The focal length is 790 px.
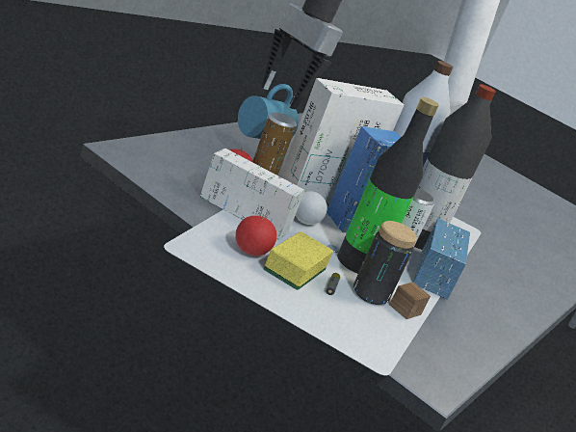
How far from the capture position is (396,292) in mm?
1231

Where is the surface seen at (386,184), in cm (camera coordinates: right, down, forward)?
(15.4, -4.9, 122.8)

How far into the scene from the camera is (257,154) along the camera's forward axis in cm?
143.8

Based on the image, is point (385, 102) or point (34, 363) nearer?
point (385, 102)

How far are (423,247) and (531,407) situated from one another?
111.8 cm

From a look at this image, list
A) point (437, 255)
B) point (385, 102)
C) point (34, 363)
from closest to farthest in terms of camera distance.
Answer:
point (437, 255) → point (385, 102) → point (34, 363)

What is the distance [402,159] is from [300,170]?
0.828 feet

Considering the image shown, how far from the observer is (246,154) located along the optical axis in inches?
55.94

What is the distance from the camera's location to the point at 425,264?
4.298ft

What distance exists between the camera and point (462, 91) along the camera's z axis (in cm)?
157.5

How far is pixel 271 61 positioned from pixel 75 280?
95.1cm

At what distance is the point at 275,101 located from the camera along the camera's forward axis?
1.501 meters

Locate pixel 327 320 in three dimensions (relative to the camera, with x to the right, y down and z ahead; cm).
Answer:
(5.7, 15.2, 114.6)

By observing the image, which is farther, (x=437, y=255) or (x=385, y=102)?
(x=385, y=102)

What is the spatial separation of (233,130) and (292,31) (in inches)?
11.22

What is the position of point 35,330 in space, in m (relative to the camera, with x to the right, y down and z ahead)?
(-0.610, 0.276, 1.911)

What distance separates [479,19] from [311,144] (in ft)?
1.384

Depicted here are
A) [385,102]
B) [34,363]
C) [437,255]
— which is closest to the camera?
[437,255]

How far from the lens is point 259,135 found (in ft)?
4.850

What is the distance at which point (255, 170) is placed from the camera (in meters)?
1.306

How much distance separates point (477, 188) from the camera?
6.053 feet

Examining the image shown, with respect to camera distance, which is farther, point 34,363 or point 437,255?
point 34,363

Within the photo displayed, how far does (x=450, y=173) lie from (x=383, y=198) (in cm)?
20.8
